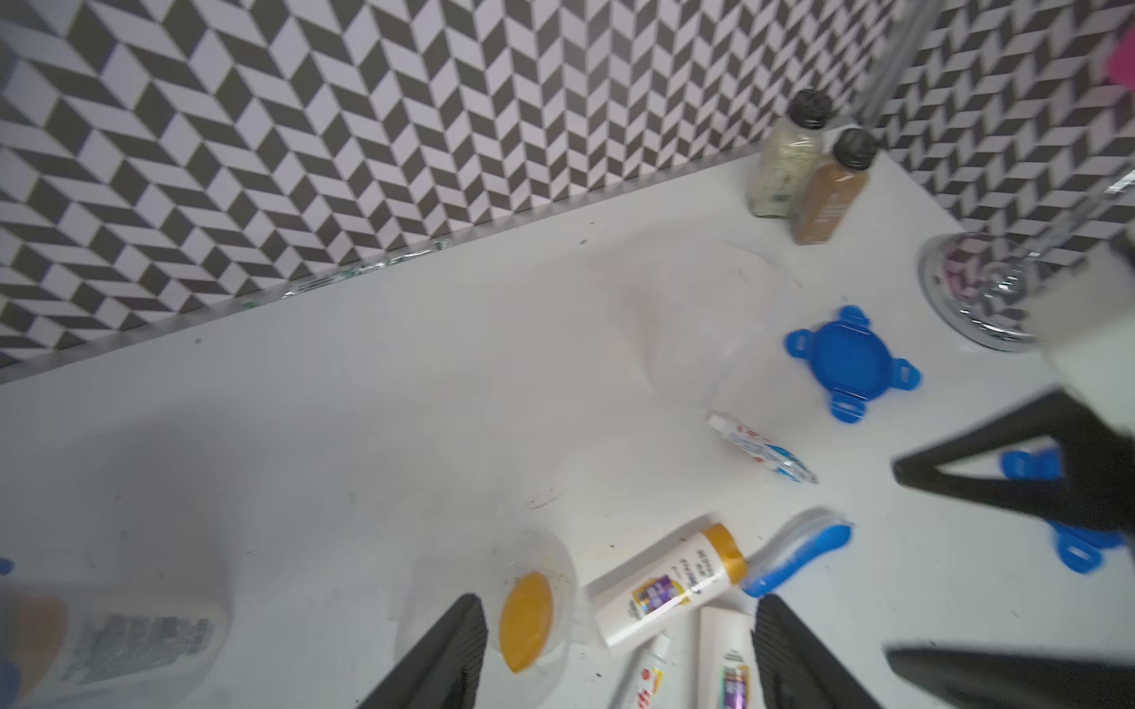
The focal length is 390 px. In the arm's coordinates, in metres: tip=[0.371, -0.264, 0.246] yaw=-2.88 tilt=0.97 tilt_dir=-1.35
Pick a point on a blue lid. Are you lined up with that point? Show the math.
Blue lid: at (857, 370)
Where the gripper would land if lowered straight down: (586, 610)
Error right in the picture ~ 0.263 m
Error up in the picture ~ 0.195 m
Picture right, in the arm's axes = (cos(yaw), sin(yaw)) = (cos(-2.88), sin(-2.88)) = (-0.966, -0.259)
Picture up, in the arm's axes = (-sin(yaw), cos(yaw)) = (0.259, -0.966)
Move = error right * picture right + error up * picture up = 0.263 * (-0.966, -0.259) + 0.195 * (0.259, -0.966) = (-0.204, -0.256) m
Goal = tip + move = (0.371, -0.264) + (-0.204, -0.256) = (0.167, -0.520) m
Length of the move = sqrt((-0.204)**2 + (-0.256)**2) = 0.327 m
Lined up (within 0.02 m)? 0.327 >= 0.02, so no
